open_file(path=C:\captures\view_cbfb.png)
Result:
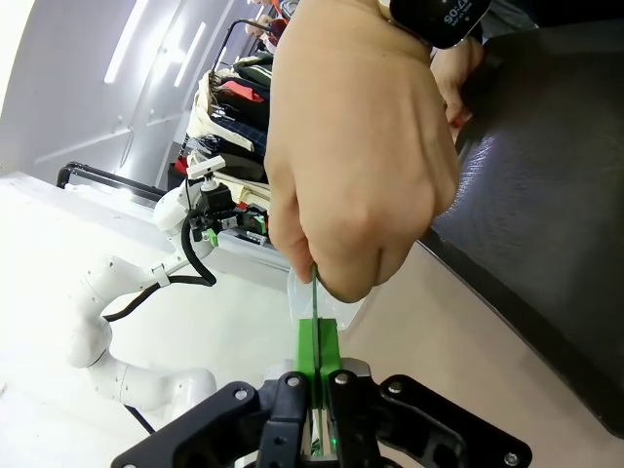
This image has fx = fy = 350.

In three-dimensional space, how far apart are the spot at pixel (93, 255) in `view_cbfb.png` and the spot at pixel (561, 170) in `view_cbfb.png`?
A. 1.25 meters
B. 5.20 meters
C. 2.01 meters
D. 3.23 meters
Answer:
C.
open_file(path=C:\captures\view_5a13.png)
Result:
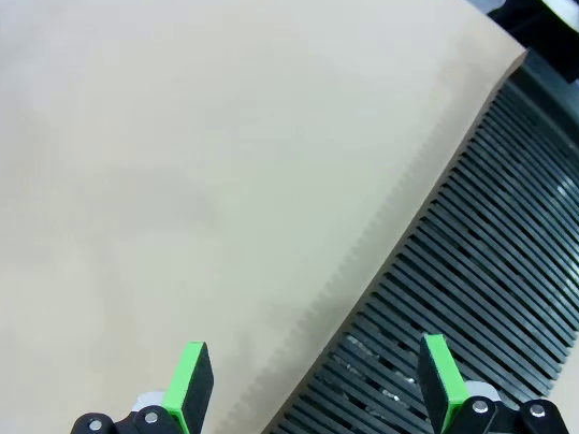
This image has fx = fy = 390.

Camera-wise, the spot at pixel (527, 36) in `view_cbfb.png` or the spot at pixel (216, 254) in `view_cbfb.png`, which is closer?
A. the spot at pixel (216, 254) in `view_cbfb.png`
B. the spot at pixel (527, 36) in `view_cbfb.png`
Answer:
B.
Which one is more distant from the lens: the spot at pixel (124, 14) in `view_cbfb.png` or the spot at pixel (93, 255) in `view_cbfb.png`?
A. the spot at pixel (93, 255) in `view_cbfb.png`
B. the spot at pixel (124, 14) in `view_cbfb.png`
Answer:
B.
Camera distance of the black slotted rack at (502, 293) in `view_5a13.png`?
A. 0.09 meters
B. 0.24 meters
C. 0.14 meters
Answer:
B.
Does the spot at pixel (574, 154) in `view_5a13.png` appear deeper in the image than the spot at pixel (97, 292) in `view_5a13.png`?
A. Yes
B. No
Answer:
A.
